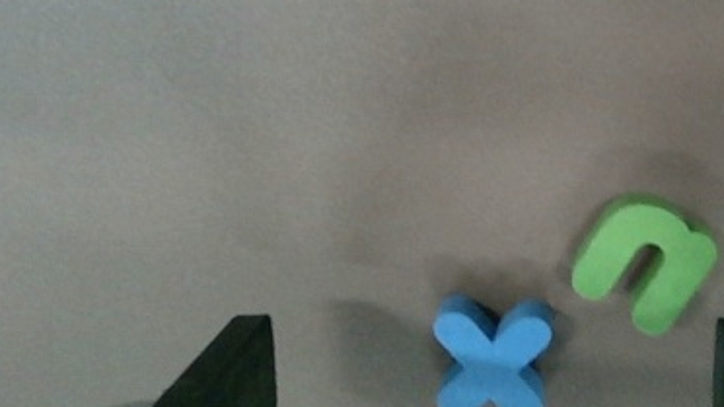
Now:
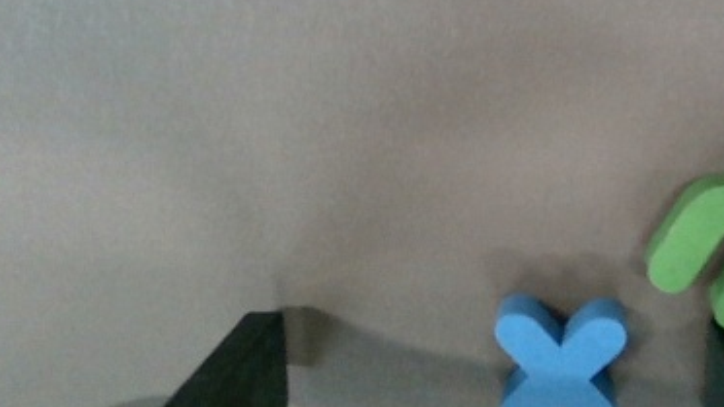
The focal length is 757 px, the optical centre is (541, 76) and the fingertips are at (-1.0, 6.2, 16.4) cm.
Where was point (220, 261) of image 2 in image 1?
[209, 260]
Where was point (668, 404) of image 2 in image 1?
[590, 395]
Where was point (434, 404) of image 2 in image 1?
[380, 393]
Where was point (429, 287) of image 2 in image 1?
[377, 286]
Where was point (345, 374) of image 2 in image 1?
[300, 365]
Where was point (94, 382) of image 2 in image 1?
[83, 376]
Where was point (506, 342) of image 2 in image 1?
[444, 338]
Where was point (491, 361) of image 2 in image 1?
[431, 354]
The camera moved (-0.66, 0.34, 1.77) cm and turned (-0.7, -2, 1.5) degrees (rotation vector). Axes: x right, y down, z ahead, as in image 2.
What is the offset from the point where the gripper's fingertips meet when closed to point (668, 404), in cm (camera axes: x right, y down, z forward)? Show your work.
Same point in image 1: (590, 395)
Lens distortion: small
With the camera's turn undone = (590, 395) rotated by (0.7, 2, -1.5) degrees = (624, 383)
Parallax in x = 624 - 668 = -44 px
Pixels from centre = 624 - 541 = 83 px
Depth = (focal length * move right - pixels from centre * move ahead) / parallax = (757 * (-0.66) - 83 * 1.77) / (-44) = (-499.62 - 146.91) / (-44) = -646.53 / (-44) = 14.7 cm
Right of the camera = (x - centre x) * depth / focal length = (668 - 541) * 14.7 / 757 = 2.5 cm
Down from the camera = (y - centre y) * depth / focal length = (404 - 76) * 14.7 / 757 = 6.4 cm
From the fingertips = (right, down, depth) - fingertips = (2.5, 6.4, 14.7) - (-1.0, 6.2, 16.4) = (3.5, 0.2, -1.7) cm
Would closing now pinch that exact spot? maybe
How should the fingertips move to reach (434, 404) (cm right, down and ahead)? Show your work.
Same point in image 1: (380, 393)
Lens distortion: small
With the camera's turn undone = (380, 393) rotated by (0.7, 2, -1.5) degrees = (416, 384)
Parallax in y = 384 - 404 = -20 px
Pixels from centre = 384 - 76 = 308 px
Depth = (focal length * move down - pixels from centre * move ahead) / parallax = (757 * 0.34 - 308 * 1.77) / (-20) = (257.38 - 545.16) / (-20) = -287.78 / (-20) = 14.4 cm
Right of the camera = (x - centre x) * depth / focal length = (434 - 541) * 14.4 / 757 = -2.0 cm
Down from the camera = (y - centre y) * depth / focal length = (404 - 76) * 14.4 / 757 = 6.2 cm
From the fingertips = (right, down, depth) - fingertips = (-2.0, 6.2, 14.4) - (-1.0, 6.2, 16.4) = (-1.0, 0.0, -2.0) cm
Would closing now pinch that exact spot? yes
